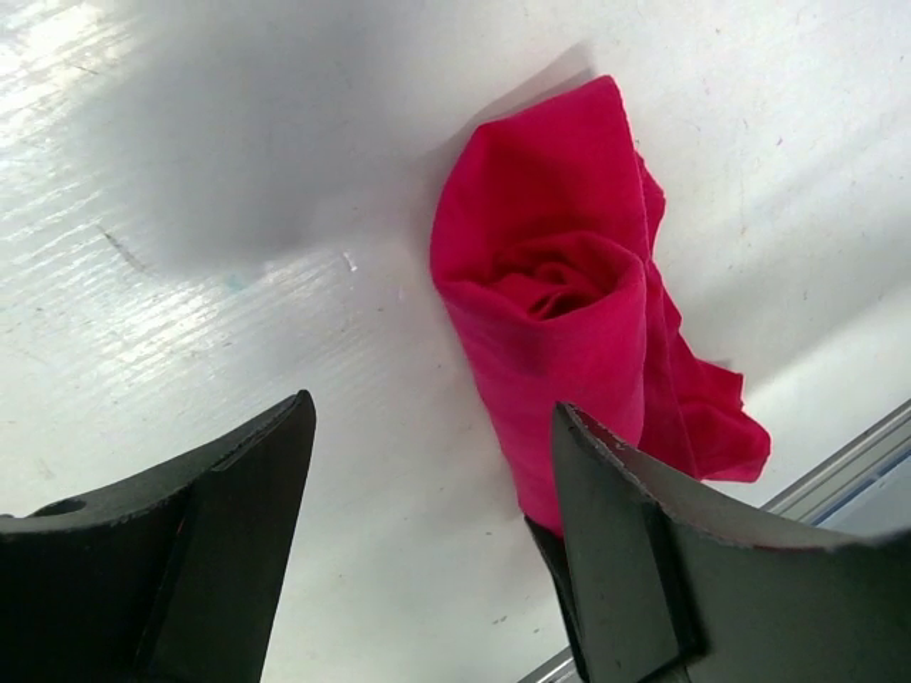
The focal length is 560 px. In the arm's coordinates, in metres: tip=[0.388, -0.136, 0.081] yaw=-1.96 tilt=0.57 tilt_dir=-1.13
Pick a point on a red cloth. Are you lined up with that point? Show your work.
Red cloth: at (602, 356)
Where the gripper would land: (363, 312)
Gap right in the picture ≈ 0.071 m
Gap up in the picture ≈ -0.007 m
Picture right, in the arm's axes = (cos(yaw), sin(yaw)) = (cos(-1.96), sin(-1.96)) = (-0.379, -0.925)
Picture up, in the arm's axes = (-sin(yaw), cos(yaw)) = (0.925, -0.379)
Move = gap right × picture right + gap up × picture up = 0.071 × (-0.379, -0.925) + (-0.007) × (0.925, -0.379) = (-0.033, -0.063) m
New position = tip + move = (0.388, -0.136) + (-0.033, -0.063) = (0.355, -0.199) m
Distance to move = √((-0.033)² + (-0.063)²) = 0.071 m
Lined up (within 0.02 m)? 0.071 ≥ 0.02, so no
